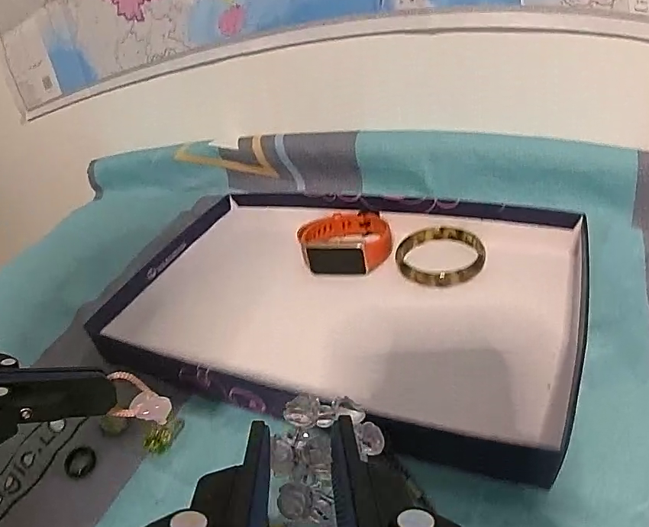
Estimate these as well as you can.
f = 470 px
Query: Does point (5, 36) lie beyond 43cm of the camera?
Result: Yes.
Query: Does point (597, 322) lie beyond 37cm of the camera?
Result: No.
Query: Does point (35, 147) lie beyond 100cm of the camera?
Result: No.
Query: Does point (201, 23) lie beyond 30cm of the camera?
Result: Yes.
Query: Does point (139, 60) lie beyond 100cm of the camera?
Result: No.
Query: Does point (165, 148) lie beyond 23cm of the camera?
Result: Yes.
